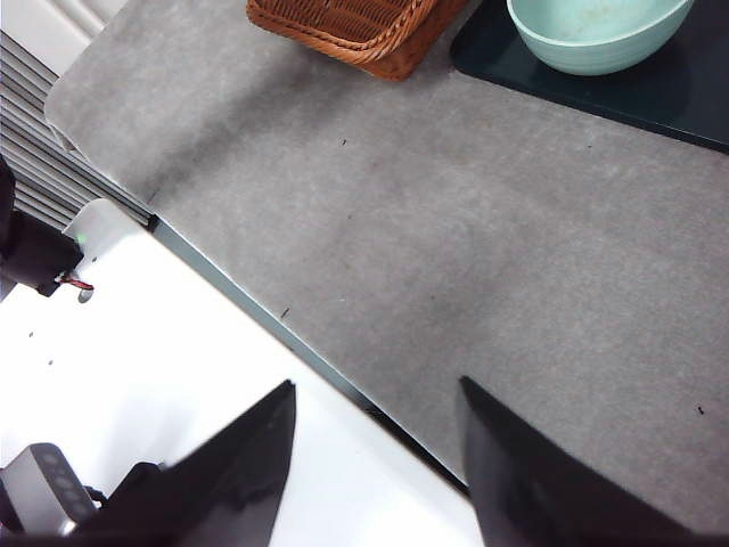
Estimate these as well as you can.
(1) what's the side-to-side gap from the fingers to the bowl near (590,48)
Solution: Best guess: 13.2 cm to the right.
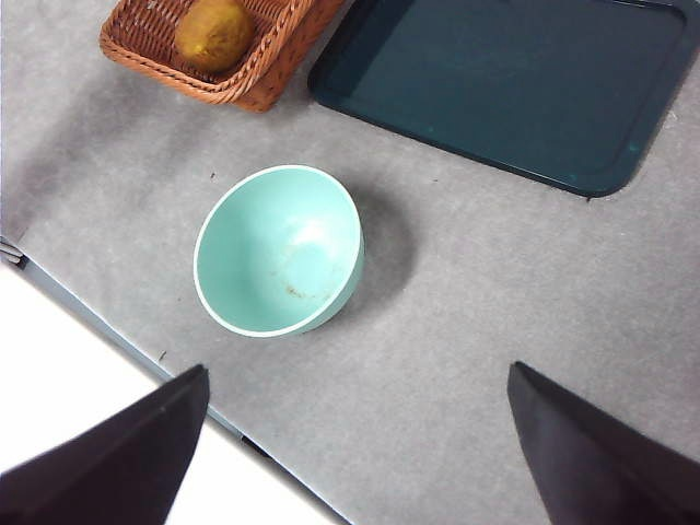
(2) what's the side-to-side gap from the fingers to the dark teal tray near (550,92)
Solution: Best guess: 13.7 cm to the right.
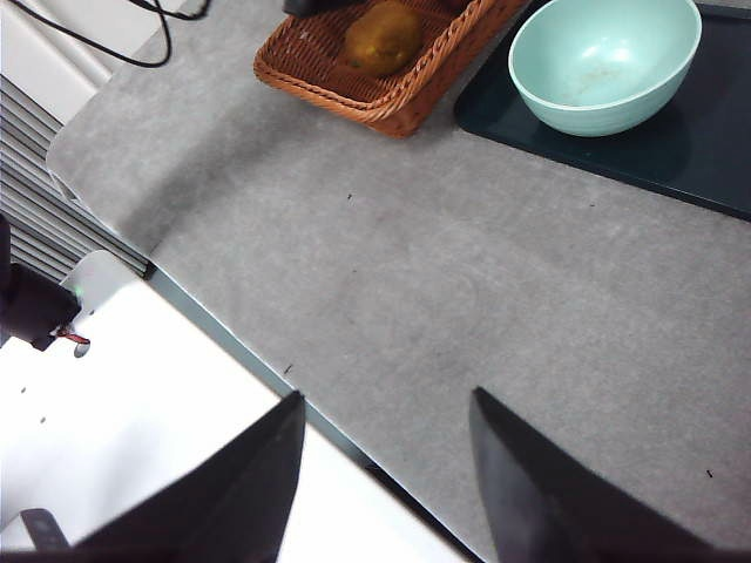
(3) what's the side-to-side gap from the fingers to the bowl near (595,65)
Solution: Best guess: 16.1 cm to the right.
